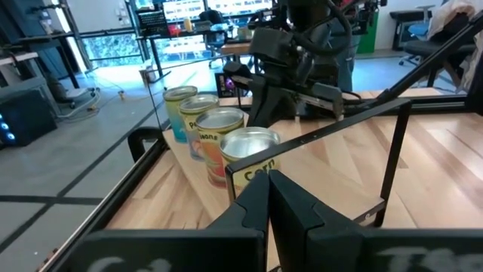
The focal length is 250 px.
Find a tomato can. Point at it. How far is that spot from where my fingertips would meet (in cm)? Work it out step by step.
Where the fingertips would meet: pixel (266, 181), depth ≈ 11.0 cm
Tomato can: pixel (176, 94), depth ≈ 46.8 cm
Ahead = object depth − fingertip depth = 46.8 − 11.0 = 35.8 cm
Right of the fingertips ≈ -13.8 cm
Down from the fingertips ≈ -10.4 cm
Straight-line distance = √(ahead² + right² + down²) = √(35.8² + (-13.8)² + (-10.4)²) = 39.8 cm
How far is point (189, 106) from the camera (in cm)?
39.5
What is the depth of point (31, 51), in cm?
295.3
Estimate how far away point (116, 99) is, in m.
3.575
